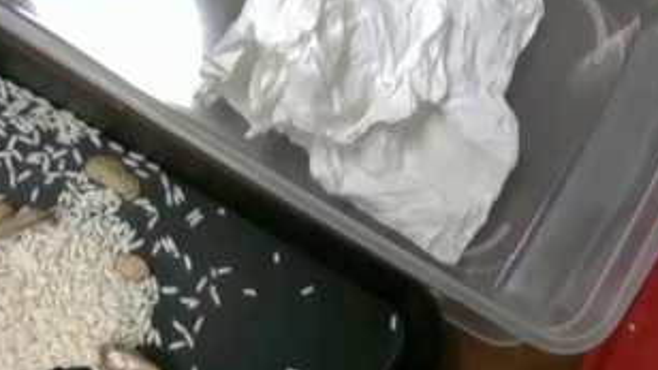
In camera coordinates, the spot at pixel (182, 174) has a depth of 11.9 inches.
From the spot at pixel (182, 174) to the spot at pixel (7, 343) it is 3.5 inches.
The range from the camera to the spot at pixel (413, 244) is 11.5 inches.
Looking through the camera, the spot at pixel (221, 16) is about 12.3 inches away.
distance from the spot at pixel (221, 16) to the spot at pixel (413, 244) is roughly 5.1 inches
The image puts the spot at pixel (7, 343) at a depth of 11.4 inches.
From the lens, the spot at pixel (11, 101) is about 12.0 inches away.
